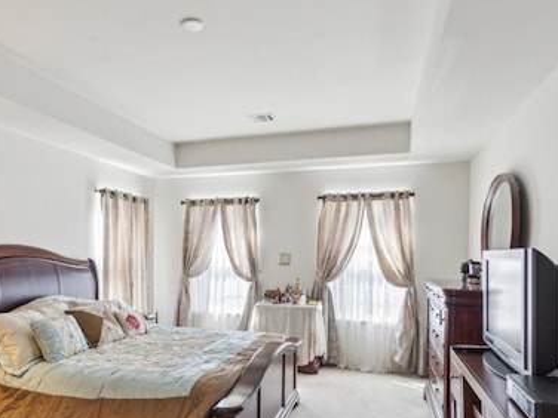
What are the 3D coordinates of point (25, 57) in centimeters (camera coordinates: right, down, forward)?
(-176, -106, 312)

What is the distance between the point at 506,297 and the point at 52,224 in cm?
380

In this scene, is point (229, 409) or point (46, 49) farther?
point (46, 49)

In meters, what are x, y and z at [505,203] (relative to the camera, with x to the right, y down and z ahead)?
(1.65, -0.02, 3.82)

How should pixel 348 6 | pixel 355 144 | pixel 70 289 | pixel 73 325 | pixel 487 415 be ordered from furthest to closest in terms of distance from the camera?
1. pixel 355 144
2. pixel 70 289
3. pixel 73 325
4. pixel 348 6
5. pixel 487 415

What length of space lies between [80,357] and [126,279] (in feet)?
8.01

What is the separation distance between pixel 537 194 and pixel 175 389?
8.24ft

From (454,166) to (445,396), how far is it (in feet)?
10.3

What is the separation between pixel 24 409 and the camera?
2.57 metres

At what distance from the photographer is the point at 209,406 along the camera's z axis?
2467 millimetres

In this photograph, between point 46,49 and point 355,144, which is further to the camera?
point 355,144

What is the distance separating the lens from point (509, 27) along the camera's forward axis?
2.43 metres

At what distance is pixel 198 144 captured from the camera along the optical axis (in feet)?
19.1

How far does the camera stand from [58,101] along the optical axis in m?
3.64

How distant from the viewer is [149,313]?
5.42 metres

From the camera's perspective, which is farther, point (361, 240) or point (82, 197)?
point (361, 240)

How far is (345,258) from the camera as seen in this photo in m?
5.89

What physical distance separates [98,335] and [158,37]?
7.25ft

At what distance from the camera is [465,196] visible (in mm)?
5757

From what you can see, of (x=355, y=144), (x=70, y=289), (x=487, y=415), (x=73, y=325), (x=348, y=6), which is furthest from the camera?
(x=355, y=144)

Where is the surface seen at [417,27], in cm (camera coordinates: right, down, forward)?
(81, -108, 308)

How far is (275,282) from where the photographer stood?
6094 mm

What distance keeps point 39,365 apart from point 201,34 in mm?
2350
